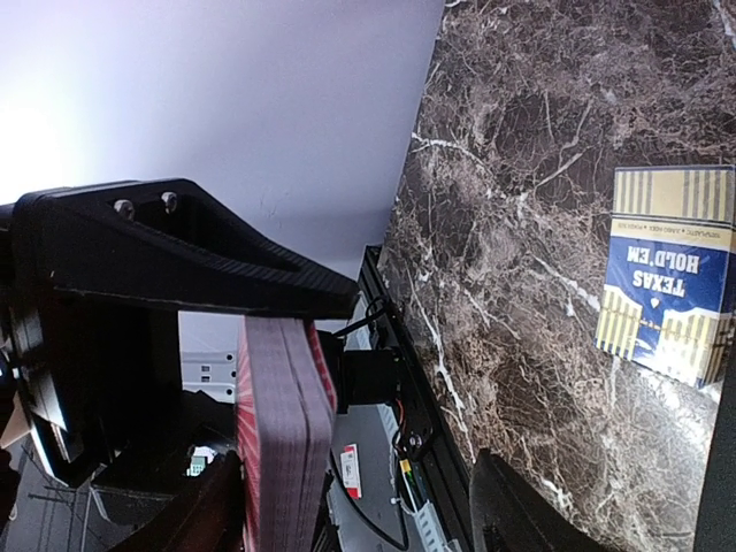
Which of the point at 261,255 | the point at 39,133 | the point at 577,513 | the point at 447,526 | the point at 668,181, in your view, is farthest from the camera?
the point at 39,133

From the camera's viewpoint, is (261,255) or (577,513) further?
(577,513)

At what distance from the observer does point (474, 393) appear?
304mm

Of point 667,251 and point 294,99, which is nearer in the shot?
point 667,251

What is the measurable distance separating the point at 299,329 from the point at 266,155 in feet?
1.44

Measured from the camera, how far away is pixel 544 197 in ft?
0.78

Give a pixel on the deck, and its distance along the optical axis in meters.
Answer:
(282, 437), 0.057 meters

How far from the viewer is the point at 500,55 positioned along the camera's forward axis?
27.7 cm

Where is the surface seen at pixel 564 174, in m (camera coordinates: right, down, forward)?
(0.130, -0.065, 0.219)

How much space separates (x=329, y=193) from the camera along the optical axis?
526 mm

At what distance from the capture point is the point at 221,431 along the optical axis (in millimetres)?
137

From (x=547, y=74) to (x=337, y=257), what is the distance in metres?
0.42

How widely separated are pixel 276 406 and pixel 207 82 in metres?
0.46

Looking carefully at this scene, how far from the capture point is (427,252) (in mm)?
402

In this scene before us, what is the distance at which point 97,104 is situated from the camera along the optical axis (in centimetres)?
38.2

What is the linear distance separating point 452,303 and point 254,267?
28.4 cm

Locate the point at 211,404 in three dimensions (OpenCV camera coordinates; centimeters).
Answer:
(-6.2, 5.4, 15.3)

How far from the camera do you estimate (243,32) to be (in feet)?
1.26
